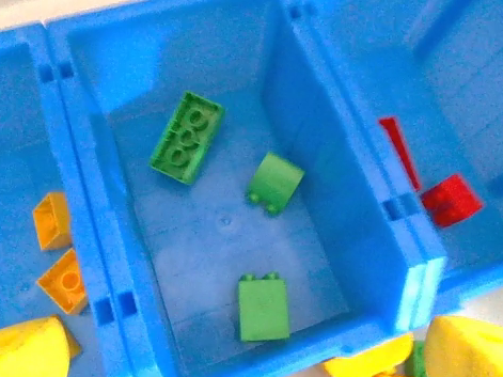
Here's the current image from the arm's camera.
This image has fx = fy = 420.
> Is it wrong to say the small green lego near [263, 298] isn't to the left of the green brick near [187, 138]?
No
> Which side of the small green lego near [263, 298] is the green brick near [187, 138] not on, right or left?
Right
